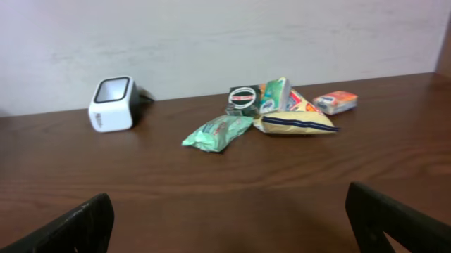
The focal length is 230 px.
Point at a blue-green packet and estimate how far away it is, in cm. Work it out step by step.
Location: (212, 137)
Endpoints: (209, 121), (227, 144)
Span in the image = √((227 − 209)² + (144 − 121)²) = 29 px
Actual span ≈ 5.2 cm
Distance from the camera = focal length × actual span / span in the image = 230 × 5.2 / 29 = 41.2 cm
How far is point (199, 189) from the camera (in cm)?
33.0
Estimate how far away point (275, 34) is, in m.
0.539
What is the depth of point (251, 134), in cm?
43.6
